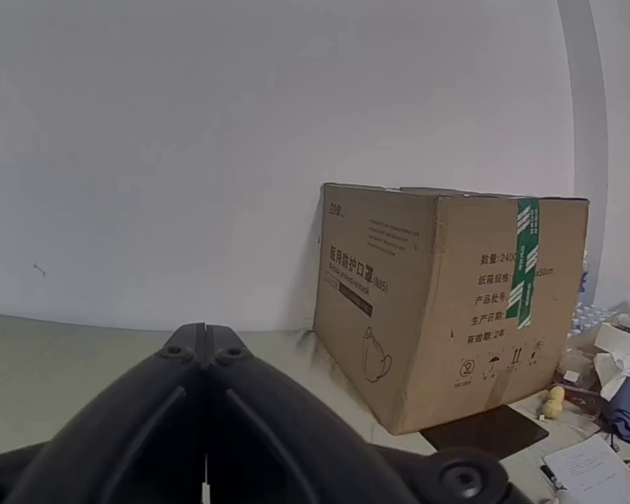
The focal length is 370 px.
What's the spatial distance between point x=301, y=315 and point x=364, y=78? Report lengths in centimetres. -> around 84.1 centimetres
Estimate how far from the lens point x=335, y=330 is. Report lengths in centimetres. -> around 112.0 centimetres
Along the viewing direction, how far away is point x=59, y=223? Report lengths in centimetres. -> around 96.9 centimetres
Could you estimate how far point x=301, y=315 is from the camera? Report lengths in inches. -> around 51.5 inches
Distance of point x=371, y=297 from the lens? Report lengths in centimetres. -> around 91.2 centimetres
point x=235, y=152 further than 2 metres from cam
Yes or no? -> no
